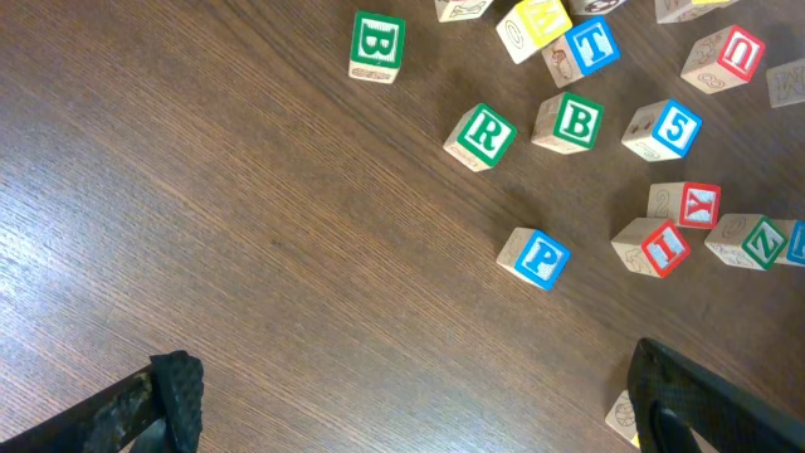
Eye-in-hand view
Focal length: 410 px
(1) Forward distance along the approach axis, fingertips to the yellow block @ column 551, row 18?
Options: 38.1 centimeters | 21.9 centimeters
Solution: 21.9 centimeters
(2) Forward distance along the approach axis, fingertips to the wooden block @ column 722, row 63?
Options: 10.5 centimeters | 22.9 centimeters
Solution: 22.9 centimeters
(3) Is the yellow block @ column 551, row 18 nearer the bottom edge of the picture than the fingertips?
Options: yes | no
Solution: no
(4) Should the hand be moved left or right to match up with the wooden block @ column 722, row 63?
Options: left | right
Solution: right
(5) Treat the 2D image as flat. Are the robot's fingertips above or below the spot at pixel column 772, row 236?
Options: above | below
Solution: below
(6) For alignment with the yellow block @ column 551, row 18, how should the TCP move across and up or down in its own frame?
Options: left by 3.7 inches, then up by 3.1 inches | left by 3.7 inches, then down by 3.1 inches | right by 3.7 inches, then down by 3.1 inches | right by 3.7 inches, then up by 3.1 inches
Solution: right by 3.7 inches, then up by 3.1 inches
